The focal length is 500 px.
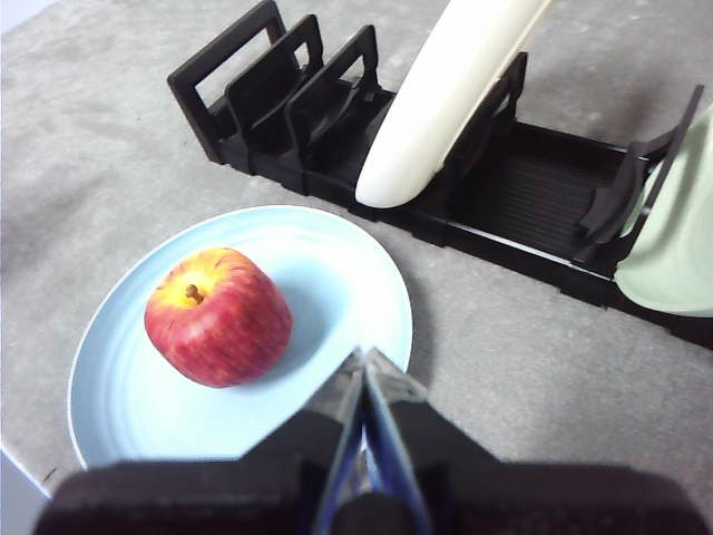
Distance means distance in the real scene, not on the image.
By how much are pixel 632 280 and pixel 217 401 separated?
23.5cm

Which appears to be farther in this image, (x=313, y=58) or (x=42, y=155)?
(x=42, y=155)

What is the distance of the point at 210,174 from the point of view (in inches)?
16.34

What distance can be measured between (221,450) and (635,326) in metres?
0.237

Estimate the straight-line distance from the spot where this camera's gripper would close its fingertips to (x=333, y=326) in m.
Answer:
0.174

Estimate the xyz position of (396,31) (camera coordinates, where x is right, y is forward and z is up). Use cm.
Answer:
(3.0, 49.5, 23.0)

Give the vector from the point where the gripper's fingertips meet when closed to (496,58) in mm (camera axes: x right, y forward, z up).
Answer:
(55, 79, 113)

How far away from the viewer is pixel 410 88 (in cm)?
20.2

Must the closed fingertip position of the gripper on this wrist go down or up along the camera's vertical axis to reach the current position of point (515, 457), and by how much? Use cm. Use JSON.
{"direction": "down", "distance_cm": 6.9}

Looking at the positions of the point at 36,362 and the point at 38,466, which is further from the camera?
the point at 36,362

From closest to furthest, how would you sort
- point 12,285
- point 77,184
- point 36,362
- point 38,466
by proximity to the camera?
point 38,466, point 36,362, point 12,285, point 77,184

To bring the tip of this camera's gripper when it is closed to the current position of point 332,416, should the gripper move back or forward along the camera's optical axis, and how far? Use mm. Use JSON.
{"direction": "back", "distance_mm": 40}

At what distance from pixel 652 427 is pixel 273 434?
0.756 ft

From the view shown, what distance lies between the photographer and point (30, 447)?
295 millimetres

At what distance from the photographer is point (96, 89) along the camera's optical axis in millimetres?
520

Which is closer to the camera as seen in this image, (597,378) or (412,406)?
(412,406)

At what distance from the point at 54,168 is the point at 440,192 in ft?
1.173

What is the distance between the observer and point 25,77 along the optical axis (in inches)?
22.15

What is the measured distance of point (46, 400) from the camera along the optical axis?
1.024ft

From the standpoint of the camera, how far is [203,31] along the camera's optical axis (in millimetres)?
558

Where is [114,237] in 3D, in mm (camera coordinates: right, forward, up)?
(-193, 388, 21)

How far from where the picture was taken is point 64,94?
52.5 centimetres

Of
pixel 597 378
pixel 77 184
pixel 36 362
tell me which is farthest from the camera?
pixel 77 184

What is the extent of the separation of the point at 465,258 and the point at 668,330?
120mm

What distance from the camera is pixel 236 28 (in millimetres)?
390

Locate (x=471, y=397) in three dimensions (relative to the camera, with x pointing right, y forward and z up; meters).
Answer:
(0.057, 0.272, -0.071)

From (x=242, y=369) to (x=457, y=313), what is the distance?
0.424ft
